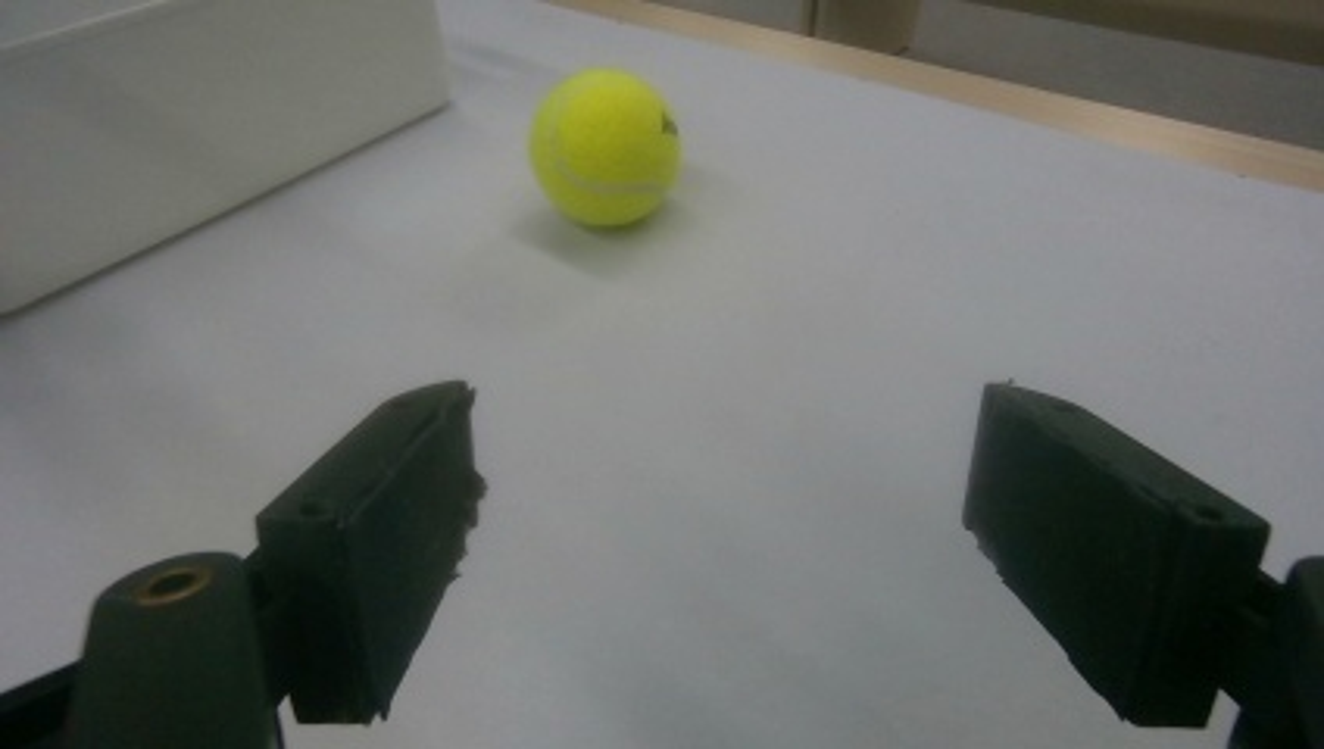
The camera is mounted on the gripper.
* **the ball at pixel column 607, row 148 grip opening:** 6 centimeters.
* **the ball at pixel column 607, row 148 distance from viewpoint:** 27 centimeters.
